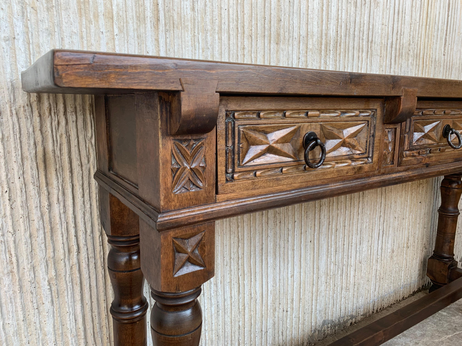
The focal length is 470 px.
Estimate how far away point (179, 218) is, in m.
0.690
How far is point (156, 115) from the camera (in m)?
0.668
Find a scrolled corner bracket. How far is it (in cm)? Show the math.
Position in the image: (194, 107)
Edge pixels: (181, 134), (208, 79)
Size in the image = √((208 − 181)² + (134 − 79)²) = 61 px
Actual size ≈ 8.6 cm
Depth = focal length × actual size / size in the image = 470 × 8.6 / 61 = 66.3 cm
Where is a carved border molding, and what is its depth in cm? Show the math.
Position in the image: (287, 116)
Edge pixels: (225, 148), (374, 115)
Size in the image = √((374 − 225)² + (148 − 115)²) = 153 px
Actual size ≈ 25.2 cm
Depth = focal length × actual size / size in the image = 470 × 25.2 / 153 = 77.4 cm
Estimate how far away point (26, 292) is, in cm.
98.3
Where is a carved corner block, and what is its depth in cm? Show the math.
Position in the image: (178, 256)
Edge pixels: (142, 261), (214, 251)
Size in the image = √((214 − 142)² + (261 − 251)²) = 73 px
Actual size ≈ 11.1 cm
Depth = focal length × actual size / size in the image = 470 × 11.1 / 73 = 71.5 cm
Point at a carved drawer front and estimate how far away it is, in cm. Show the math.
Position in the image: (281, 139)
Edge pixels: (217, 149), (380, 131)
Size in the image = √((380 − 217)² + (149 − 131)²) = 164 px
Actual size ≈ 27.6 cm
Depth = focal length × actual size / size in the image = 470 × 27.6 / 164 = 79.1 cm
